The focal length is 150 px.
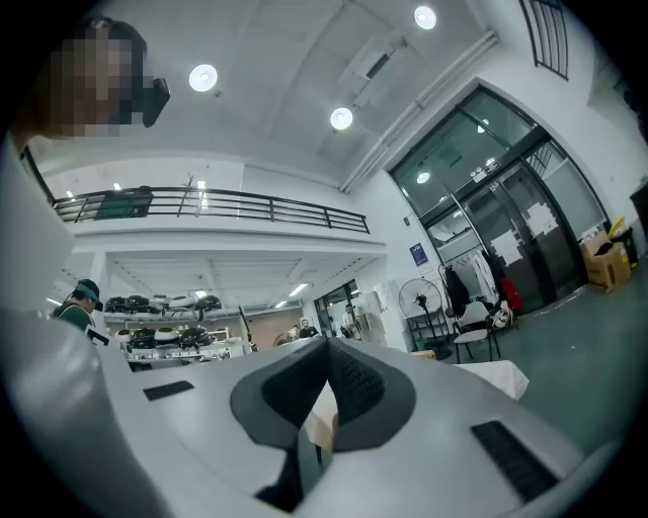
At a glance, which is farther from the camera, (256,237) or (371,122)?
(371,122)

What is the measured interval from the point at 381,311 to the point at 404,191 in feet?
11.480

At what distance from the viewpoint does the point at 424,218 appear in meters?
3.467

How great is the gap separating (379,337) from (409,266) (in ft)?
6.736

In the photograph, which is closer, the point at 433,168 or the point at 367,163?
the point at 433,168

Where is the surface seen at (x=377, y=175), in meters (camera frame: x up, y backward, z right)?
(2.733, -4.387, 1.585)

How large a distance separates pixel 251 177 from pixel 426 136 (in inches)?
197.09

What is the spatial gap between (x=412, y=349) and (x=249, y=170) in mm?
6083

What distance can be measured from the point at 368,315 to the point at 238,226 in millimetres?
3740

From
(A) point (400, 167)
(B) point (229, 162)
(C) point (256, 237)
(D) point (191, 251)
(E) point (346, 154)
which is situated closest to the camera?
(D) point (191, 251)

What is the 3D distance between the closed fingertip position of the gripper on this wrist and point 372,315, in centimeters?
431.8

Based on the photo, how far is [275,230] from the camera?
2.506m

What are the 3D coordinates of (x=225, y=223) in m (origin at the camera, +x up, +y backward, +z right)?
(0.593, -2.095, -1.592)

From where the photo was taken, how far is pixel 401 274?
3768 mm

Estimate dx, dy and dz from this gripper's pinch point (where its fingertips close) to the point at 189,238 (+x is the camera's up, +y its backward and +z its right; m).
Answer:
(0.386, -1.671, -1.997)

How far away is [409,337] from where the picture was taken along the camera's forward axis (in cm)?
315.7

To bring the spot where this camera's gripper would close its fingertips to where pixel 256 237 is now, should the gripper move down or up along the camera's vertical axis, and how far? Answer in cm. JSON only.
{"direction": "up", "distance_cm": 44.4}

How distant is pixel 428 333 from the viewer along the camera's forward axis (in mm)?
3118

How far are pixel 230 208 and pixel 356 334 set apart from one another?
14.055 ft

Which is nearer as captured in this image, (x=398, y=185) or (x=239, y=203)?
(x=239, y=203)

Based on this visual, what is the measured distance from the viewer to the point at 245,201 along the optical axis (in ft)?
9.074

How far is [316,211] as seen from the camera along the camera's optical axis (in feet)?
11.960

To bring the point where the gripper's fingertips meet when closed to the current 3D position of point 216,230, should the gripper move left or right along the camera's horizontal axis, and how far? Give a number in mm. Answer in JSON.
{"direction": "left", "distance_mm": 1676}

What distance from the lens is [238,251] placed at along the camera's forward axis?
2135 millimetres

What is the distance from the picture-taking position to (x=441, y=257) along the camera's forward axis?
320.6 centimetres

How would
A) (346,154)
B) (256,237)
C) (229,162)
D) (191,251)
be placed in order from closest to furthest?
(191,251), (256,237), (229,162), (346,154)

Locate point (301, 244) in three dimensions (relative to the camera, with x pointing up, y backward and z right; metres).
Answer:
(0.307, -2.771, -0.480)
